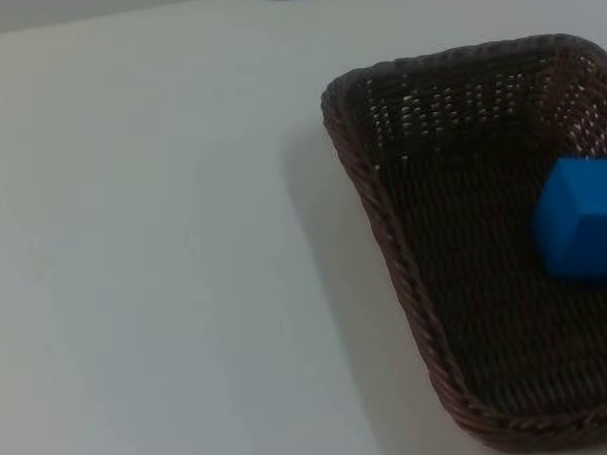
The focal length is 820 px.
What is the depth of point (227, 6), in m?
0.73
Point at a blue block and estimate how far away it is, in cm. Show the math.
Pixel: (580, 222)
Edge pixels: (581, 159), (581, 278)
Size in the image = 278 - 159 = 119 px
Physical size ~ 6.8 cm
Distance from the camera = focal length * physical size / size in the image = 820 * 6.8 / 119 = 46.9 cm
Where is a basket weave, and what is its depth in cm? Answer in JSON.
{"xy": [450, 139], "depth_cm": 57.4}
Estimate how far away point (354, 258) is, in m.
0.52
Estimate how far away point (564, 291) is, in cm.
48.2
